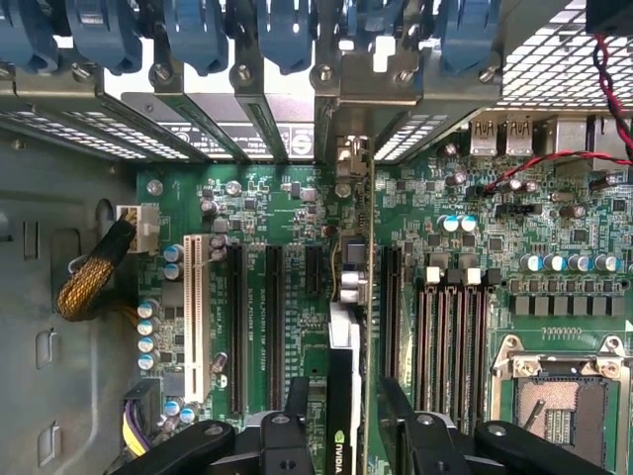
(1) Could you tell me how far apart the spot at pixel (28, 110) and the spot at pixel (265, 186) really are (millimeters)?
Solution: 114 mm
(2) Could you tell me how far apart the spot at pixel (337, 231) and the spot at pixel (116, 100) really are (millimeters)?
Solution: 129 mm
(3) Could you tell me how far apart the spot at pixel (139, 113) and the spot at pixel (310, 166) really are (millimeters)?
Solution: 105 mm
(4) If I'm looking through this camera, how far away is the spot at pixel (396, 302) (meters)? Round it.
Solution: 0.20 m
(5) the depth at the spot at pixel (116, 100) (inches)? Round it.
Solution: 4 in
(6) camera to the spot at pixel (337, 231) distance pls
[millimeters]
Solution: 210 mm
